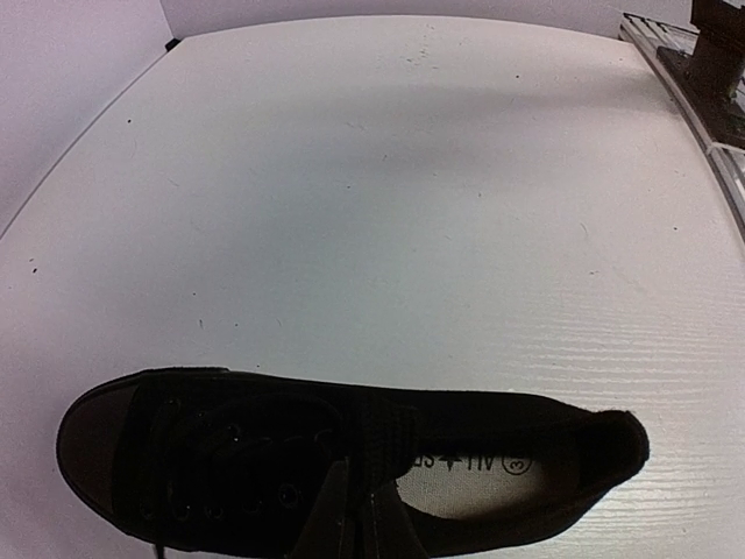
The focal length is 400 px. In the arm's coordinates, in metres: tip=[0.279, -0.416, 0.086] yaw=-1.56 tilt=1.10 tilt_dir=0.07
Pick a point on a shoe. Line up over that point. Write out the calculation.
Shoe: at (218, 460)
Where the gripper would land: (386, 498)
Offset right in the image ≈ -0.060 m
Offset up in the image ≈ 0.008 m
Image right, in the arm's axes = (cos(yaw), sin(yaw)) = (cos(-1.56), sin(-1.56)) = (0.011, -1.000)
Image up, in the arm's axes = (-sin(yaw), cos(yaw)) = (1.000, 0.011)
Move = offset right × image right + offset up × image up = -0.060 × (0.011, -1.000) + 0.008 × (1.000, 0.011) = (0.007, 0.060) m
New position = tip + move = (0.279, -0.416) + (0.007, 0.060) = (0.286, -0.356) m
Length of the move = √(0.007² + 0.060²) = 0.060 m
Lined up before moving (within 0.02 m)? 0.060 ≥ 0.02, so no
